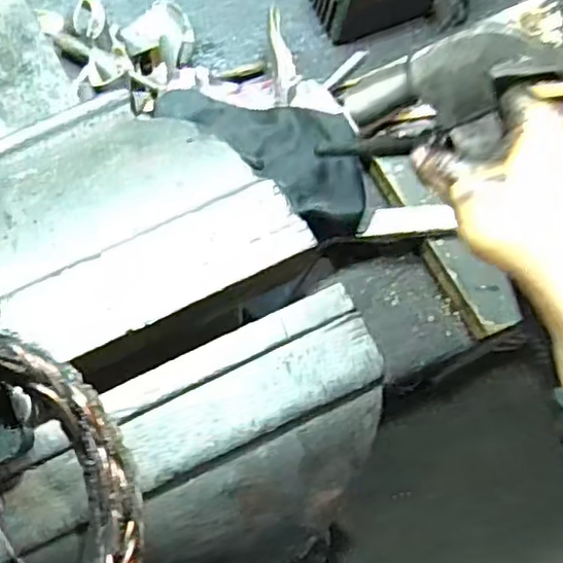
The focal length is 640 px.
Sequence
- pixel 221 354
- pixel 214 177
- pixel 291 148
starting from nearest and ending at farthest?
pixel 221 354 < pixel 214 177 < pixel 291 148

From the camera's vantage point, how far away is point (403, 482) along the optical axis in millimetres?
1429

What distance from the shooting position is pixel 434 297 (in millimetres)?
643

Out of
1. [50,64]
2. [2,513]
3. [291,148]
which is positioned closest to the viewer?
[2,513]

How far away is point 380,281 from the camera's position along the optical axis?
2.095ft

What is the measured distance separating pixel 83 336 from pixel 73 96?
256 millimetres

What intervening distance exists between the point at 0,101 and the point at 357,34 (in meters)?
0.387

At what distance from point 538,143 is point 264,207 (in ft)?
0.595

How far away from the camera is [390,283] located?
0.640m

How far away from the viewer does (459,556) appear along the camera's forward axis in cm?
139.2

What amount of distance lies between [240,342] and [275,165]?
0.314 meters

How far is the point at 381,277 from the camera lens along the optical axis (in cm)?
63.9

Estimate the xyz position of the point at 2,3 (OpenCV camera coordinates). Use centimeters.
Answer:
(-22.1, -21.8, 49.3)

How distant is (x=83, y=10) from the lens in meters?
0.637

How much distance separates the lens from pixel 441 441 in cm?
140.7

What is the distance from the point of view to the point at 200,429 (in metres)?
0.291

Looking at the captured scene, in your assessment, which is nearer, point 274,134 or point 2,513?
point 2,513

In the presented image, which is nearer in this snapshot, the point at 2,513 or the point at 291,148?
the point at 2,513

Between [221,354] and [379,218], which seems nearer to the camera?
[221,354]

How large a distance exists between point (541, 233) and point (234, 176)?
0.186 meters

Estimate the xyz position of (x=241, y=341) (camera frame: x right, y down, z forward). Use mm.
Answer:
(-21, 29, 309)

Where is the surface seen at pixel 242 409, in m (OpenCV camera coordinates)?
(-0.020, 0.060, 0.297)

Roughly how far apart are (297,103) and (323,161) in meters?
0.060
